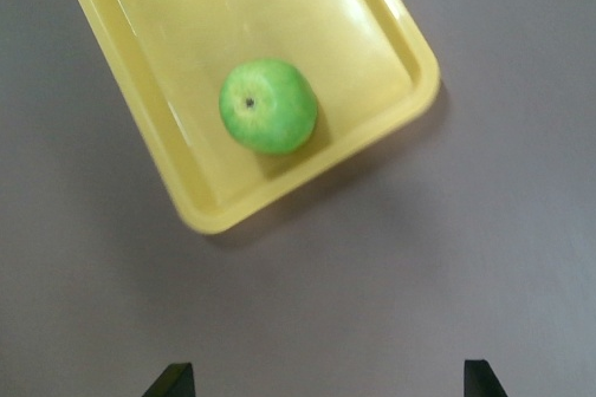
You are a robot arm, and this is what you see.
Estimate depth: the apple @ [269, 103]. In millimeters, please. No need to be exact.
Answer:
347 mm.
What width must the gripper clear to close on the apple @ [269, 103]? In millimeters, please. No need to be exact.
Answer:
76 mm.
